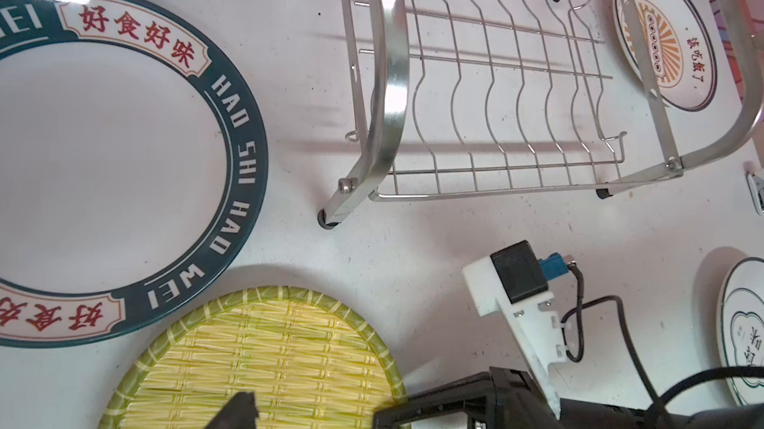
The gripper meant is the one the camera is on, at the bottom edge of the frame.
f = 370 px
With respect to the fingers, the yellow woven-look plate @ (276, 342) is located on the left.
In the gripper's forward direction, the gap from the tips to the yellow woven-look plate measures 11.8 cm.
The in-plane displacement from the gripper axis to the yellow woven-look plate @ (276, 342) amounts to 6.6 cm to the left and 9.5 cm down.
